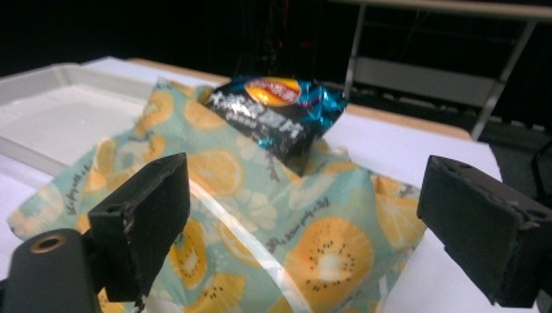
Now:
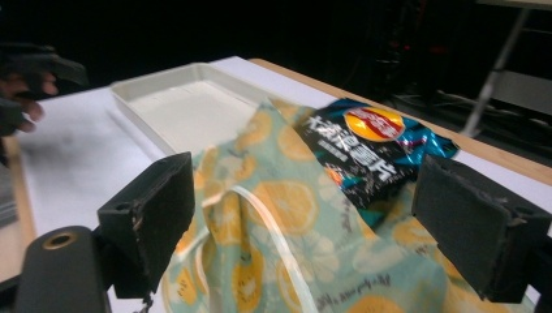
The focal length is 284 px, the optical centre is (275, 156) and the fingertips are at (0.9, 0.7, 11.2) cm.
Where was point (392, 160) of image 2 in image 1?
[298, 119]
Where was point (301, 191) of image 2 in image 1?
[221, 157]
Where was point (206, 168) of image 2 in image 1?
[103, 163]
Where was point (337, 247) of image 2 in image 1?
[271, 197]
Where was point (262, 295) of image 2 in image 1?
[208, 258]
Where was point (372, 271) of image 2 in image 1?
[310, 202]
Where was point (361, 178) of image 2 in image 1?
[274, 138]
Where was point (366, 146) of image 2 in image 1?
[272, 111]
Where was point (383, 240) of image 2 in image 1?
[311, 177]
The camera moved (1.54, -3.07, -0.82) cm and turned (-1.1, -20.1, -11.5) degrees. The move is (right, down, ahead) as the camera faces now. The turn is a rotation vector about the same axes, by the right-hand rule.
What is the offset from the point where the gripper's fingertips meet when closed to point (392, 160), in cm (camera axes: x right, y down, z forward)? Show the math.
Match in image 1: (298, 119)
Lens distortion: small
Without the rotation = (298, 119) rotated by (1.1, 20.1, 11.5) degrees = (414, 126)
Parallax in y = 126 - 160 = -34 px
Pixels from centre = 126 - 156 = -30 px
Depth = (focal length * move down - pixels from centre * move ahead) / parallax = (284 * (-3.07) - (-30) * (-0.82)) / (-34) = (-871.88 - 24.6) / (-34) = -896.48 / (-34) = 26.4 cm
Right of the camera = (x - centre x) * depth / focal length = (392 - 275) * 26.4 / 284 = 10.9 cm
Down from the camera = (y - centre y) * depth / focal length = (160 - 156) * 26.4 / 284 = 0.4 cm
From the fingertips = (right, down, depth) - fingertips = (10.9, 0.4, 26.4) - (0.9, 0.7, 11.2) = (10.0, -0.3, 15.2) cm
Between the fingers? no
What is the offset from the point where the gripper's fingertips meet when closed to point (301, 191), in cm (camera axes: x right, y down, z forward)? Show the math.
Match in image 1: (221, 157)
Lens distortion: small
Without the rotation = (221, 157) rotated by (1.1, 20.1, 11.5) degrees = (322, 151)
Parallax in y = 151 - 191 = -40 px
Pixels from centre = 151 - 156 = -5 px
Depth = (focal length * move down - pixels from centre * move ahead) / parallax = (284 * (-3.07) - (-5) * (-0.82)) / (-40) = (-871.88 - 4.1) / (-40) = -875.98 / (-40) = 21.9 cm
Right of the camera = (x - centre x) * depth / focal length = (301 - 275) * 21.9 / 284 = 2.0 cm
Down from the camera = (y - centre y) * depth / focal length = (191 - 156) * 21.9 / 284 = 2.7 cm
From the fingertips = (right, down, depth) - fingertips = (2.0, 2.7, 21.9) - (0.9, 0.7, 11.2) = (1.1, 2.0, 10.7) cm
Between the fingers? no
